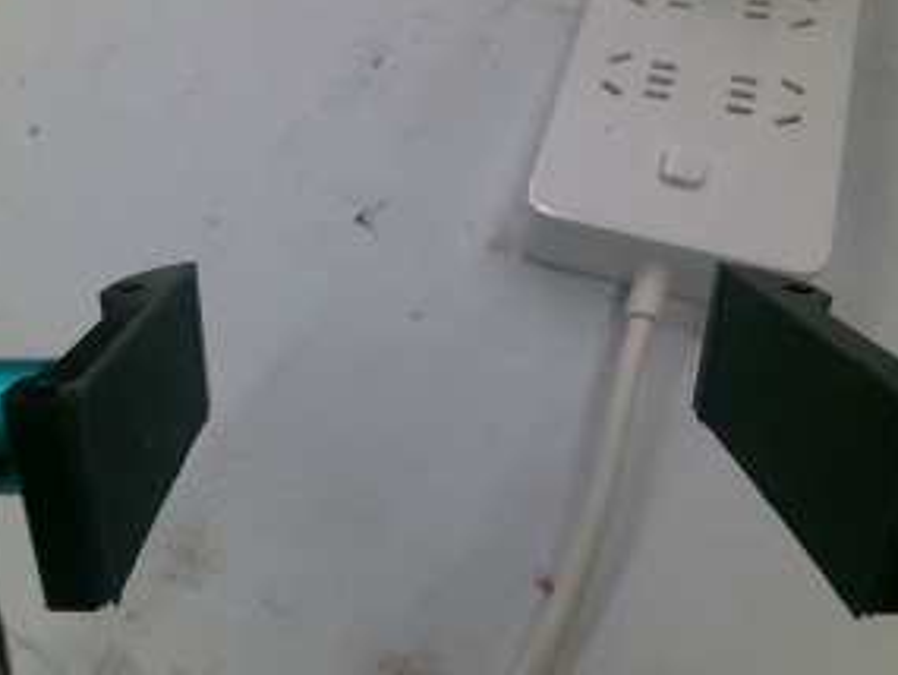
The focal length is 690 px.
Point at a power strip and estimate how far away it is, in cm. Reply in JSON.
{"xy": [685, 178], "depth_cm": 20.2}
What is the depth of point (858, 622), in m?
0.172
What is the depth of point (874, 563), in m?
0.074
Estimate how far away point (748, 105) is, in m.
0.214
